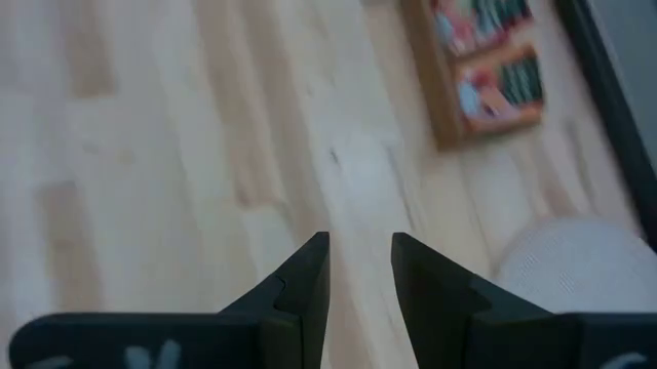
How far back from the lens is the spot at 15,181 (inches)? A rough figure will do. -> That's 12 in.
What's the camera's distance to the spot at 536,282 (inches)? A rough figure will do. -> Around 13 in.
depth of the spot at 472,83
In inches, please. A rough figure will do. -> I'd estimate 12 in.
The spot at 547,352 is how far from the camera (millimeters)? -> It's 41 mm away.
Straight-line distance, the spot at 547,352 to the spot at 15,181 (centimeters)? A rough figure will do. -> 41 cm
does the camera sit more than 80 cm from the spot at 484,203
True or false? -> False
